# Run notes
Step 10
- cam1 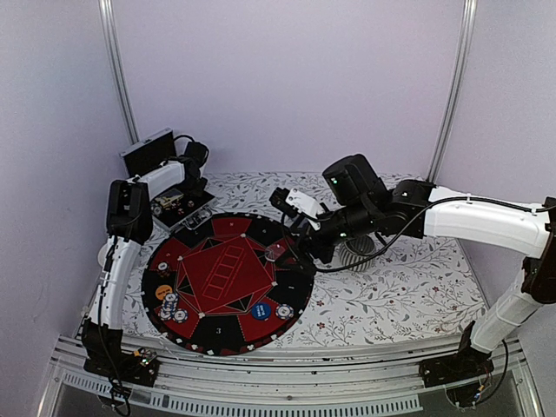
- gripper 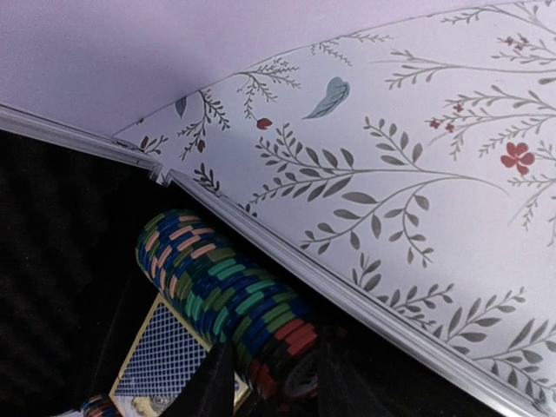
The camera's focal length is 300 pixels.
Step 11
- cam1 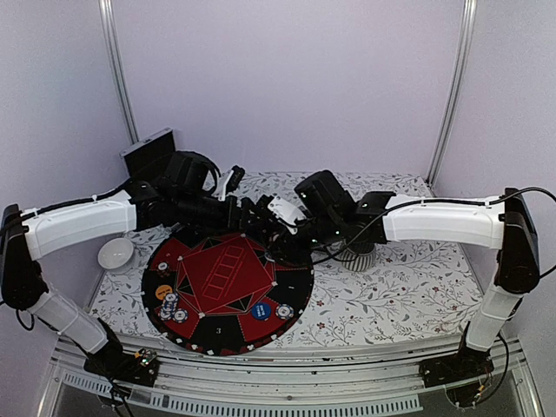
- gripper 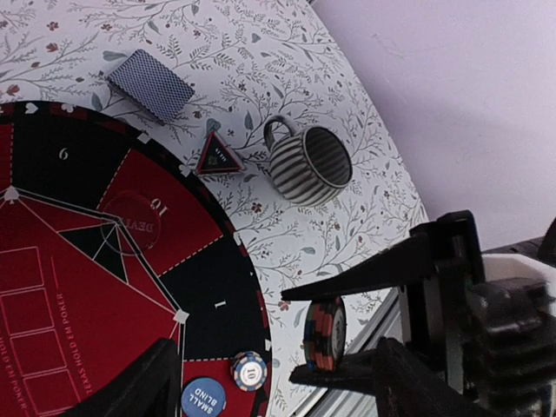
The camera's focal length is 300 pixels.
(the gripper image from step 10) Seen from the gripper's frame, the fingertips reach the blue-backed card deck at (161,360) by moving 2.2 inches to the left, 1.4 inches down and 0.7 inches forward.
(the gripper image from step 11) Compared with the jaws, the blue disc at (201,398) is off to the left.
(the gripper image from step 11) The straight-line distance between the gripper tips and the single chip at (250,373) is 8.7 inches.
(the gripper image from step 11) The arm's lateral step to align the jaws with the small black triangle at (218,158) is 2.7 inches to the left.
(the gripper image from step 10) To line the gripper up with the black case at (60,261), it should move 4.1 inches to the left and 0.5 inches up.
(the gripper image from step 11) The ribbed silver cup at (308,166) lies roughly 10.0 inches from the fingertips.
